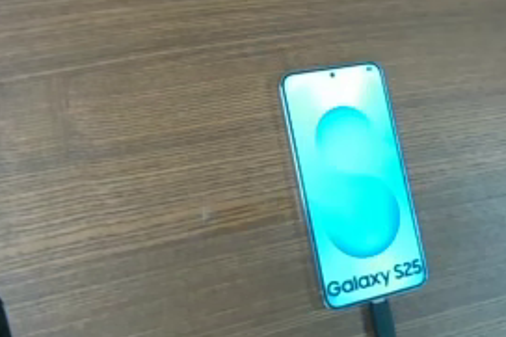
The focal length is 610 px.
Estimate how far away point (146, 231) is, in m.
0.341
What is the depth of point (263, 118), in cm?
37.6
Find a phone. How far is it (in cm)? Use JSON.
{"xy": [354, 188], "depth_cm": 37.7}
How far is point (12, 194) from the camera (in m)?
0.324
